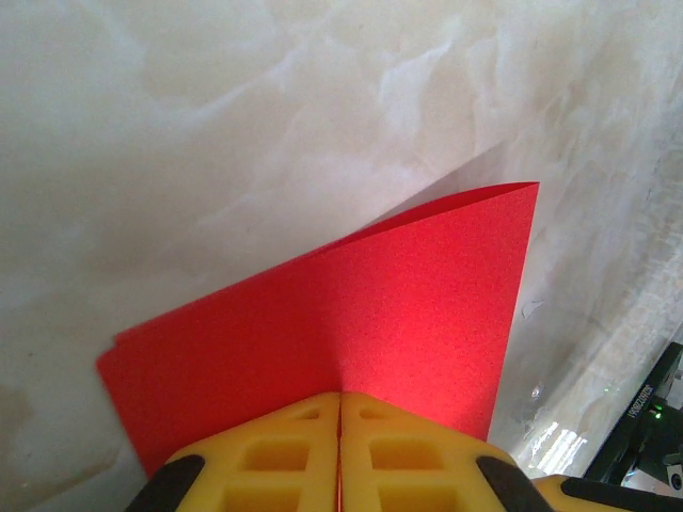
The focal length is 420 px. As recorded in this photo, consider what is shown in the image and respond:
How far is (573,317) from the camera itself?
0.186 m

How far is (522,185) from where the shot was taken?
0.372ft

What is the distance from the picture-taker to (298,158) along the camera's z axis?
0.069 metres

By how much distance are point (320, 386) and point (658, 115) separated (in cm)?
19.6

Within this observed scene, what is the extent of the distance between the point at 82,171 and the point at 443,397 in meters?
0.107

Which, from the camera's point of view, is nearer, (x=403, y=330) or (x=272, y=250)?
(x=272, y=250)

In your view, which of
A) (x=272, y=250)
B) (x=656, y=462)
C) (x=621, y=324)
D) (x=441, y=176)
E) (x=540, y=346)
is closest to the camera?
(x=272, y=250)

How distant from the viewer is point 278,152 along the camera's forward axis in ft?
0.216

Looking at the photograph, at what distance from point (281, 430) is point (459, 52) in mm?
82

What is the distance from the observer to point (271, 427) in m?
0.074

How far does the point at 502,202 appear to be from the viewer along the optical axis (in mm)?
107

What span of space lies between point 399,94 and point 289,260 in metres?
0.038

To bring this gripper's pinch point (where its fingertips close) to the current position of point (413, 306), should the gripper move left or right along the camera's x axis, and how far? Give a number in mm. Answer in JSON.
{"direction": "right", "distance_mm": 18}

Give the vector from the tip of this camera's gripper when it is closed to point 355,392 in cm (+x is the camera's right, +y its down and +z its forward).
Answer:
(0.4, -0.6, -0.3)

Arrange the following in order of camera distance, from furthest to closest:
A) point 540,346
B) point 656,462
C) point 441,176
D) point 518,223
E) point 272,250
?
point 656,462 > point 540,346 > point 518,223 > point 441,176 > point 272,250

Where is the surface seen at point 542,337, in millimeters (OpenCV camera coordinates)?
(84, 31, 168)

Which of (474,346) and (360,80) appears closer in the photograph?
(360,80)

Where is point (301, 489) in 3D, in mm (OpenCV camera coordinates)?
(-5, 31, 57)

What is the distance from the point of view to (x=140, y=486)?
0.067 metres

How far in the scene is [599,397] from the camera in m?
0.269

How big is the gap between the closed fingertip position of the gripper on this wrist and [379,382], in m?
0.012

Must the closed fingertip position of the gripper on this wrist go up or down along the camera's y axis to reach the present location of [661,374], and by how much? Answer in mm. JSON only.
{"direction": "down", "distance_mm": 73}

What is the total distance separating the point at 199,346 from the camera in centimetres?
6.6

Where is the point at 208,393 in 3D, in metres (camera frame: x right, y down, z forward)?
(-0.021, 0.022, 0.070)

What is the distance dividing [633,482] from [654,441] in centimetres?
5.1

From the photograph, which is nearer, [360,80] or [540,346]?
[360,80]

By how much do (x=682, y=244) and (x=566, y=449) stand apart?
173 millimetres
